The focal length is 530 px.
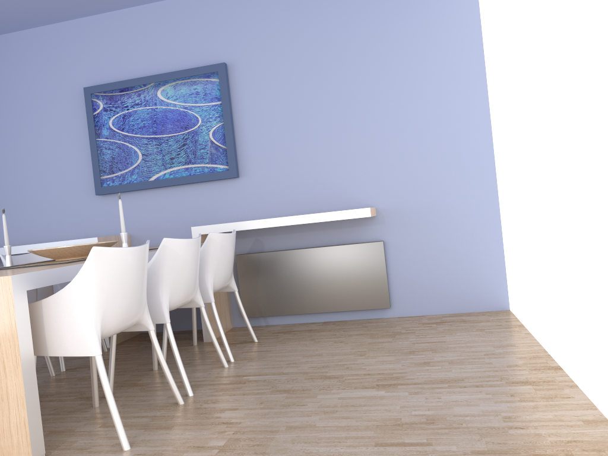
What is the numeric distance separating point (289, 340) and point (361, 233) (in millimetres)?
996

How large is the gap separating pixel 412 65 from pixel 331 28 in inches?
27.0

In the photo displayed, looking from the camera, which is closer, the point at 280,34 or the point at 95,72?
the point at 280,34

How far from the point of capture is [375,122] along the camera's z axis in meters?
3.96

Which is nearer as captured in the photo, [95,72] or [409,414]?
[409,414]

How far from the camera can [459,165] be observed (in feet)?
12.6

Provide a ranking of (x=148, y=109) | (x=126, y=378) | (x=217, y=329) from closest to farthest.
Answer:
(x=126, y=378), (x=217, y=329), (x=148, y=109)

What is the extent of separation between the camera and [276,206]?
163 inches

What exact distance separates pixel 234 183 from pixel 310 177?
2.04ft

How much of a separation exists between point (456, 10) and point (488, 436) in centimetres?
307

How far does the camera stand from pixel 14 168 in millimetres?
4636

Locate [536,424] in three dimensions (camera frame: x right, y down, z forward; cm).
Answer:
(82, 70, 186)

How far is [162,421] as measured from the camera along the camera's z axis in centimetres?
229

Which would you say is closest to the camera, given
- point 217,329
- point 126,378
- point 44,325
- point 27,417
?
point 27,417

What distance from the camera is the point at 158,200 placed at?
4355mm

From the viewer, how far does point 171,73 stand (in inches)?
166

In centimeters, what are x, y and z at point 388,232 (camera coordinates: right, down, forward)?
(64, 3, 397)

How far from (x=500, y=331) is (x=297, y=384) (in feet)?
4.54

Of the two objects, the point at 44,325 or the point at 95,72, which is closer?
the point at 44,325

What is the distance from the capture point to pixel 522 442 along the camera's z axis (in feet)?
5.72

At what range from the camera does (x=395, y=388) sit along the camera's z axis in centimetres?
240

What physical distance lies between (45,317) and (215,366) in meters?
1.22

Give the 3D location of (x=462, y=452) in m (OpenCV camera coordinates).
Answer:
(0.52, 0.73, 1.72)
